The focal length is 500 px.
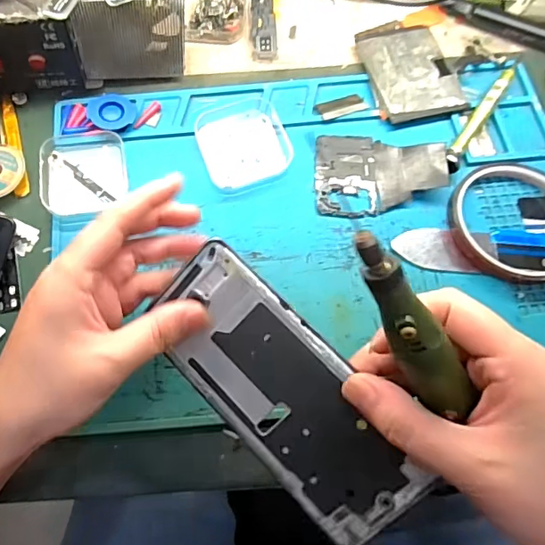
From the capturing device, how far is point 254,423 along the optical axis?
28.4 centimetres

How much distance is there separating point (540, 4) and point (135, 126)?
13.27 inches

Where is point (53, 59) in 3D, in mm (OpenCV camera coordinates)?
(-161, -156, 329)

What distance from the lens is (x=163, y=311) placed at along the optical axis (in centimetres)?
26.4

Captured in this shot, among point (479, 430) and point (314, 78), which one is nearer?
point (479, 430)

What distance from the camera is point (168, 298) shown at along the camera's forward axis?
282 millimetres

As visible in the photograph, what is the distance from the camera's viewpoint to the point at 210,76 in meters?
0.394

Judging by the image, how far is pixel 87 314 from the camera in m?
0.244

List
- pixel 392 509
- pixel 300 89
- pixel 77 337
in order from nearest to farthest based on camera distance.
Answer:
pixel 77 337, pixel 392 509, pixel 300 89

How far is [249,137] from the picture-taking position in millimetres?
375

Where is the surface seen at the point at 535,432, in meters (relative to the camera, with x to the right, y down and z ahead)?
(0.102, 0.061, 0.237)

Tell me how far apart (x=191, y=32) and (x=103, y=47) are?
91 millimetres

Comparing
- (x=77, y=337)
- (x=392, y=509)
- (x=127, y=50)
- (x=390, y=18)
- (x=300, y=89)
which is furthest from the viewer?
(x=390, y=18)

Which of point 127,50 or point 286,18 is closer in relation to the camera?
point 127,50

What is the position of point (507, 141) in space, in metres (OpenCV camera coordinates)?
(0.170, -0.102, 0.405)

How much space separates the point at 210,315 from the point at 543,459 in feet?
0.506

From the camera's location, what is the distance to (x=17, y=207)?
343 millimetres

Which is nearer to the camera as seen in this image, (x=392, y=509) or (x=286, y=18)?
(x=392, y=509)

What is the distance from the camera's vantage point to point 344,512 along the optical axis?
0.282 metres

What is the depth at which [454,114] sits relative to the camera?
1.330 ft

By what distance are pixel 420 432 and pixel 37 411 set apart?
17.3cm

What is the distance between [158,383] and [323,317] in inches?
4.53

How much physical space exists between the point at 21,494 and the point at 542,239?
1.245 ft
